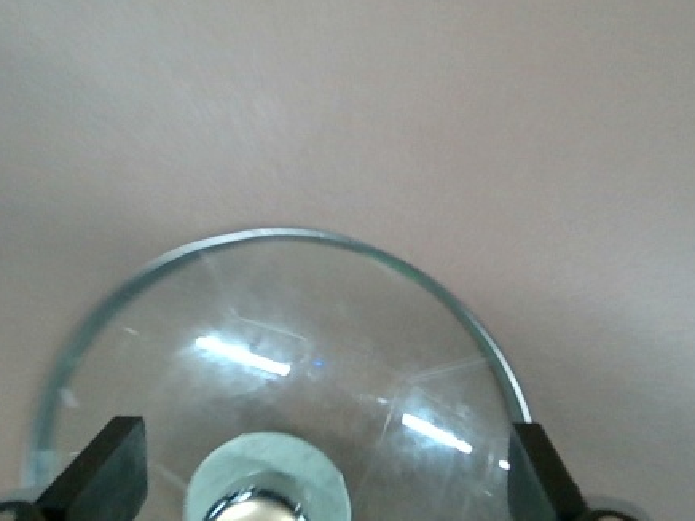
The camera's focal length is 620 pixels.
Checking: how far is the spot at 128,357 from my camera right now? ~30.5cm.
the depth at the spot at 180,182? ~29.9cm.
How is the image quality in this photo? Slightly blurry and grainy
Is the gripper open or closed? The gripper is open, with its two jaws wide apart.
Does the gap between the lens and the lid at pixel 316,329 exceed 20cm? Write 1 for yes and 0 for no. 1
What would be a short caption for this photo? Glass lid on a plain surface
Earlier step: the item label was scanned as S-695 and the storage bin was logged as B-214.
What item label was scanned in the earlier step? The item label was scanned as S-695.
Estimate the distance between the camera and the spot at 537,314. ~29.8cm.
